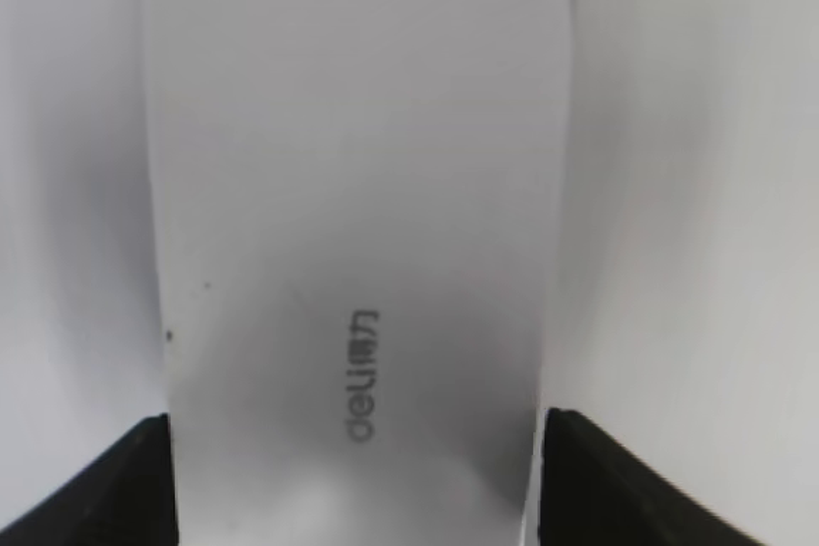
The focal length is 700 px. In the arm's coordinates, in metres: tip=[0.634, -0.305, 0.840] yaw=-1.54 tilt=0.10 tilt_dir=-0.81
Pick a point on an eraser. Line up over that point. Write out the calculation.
Eraser: pixel (357, 256)
Going straight down, the gripper lands at: (360, 462)
Gap right in the picture ≈ -0.001 m
Gap up in the picture ≈ 0.039 m
Picture right, in the arm's axes = (cos(yaw), sin(yaw)) = (cos(-1.54), sin(-1.54)) = (0.031, -1.000)
Picture up, in the arm's axes = (-sin(yaw), cos(yaw)) = (1.000, 0.031)
Move = gap right × picture right + gap up × picture up = -0.001 × (0.031, -1.000) + 0.039 × (1.000, 0.031) = (0.039, 0.002) m
Goal = tip + move = (0.634, -0.305) + (0.039, 0.002) = (0.673, -0.303) m
Length of the move = √(0.039² + 0.002²) = 0.039 m
Already lined up (within 0.02 m)? 0.039 ≥ 0.02, so no
